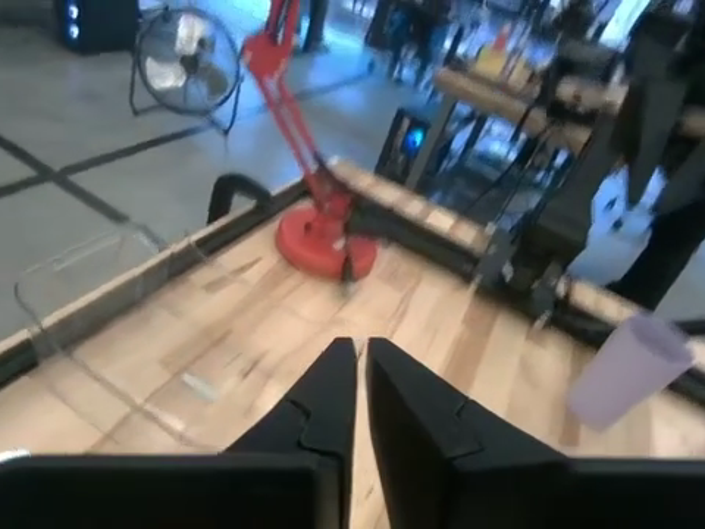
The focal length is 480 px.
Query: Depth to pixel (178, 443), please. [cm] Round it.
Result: 40cm
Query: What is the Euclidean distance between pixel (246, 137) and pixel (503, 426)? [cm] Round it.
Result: 308cm
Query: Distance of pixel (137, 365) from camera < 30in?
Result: yes
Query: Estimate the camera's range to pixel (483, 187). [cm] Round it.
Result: 288cm
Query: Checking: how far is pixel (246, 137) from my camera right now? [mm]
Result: 2954mm
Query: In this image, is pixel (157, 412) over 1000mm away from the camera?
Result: no
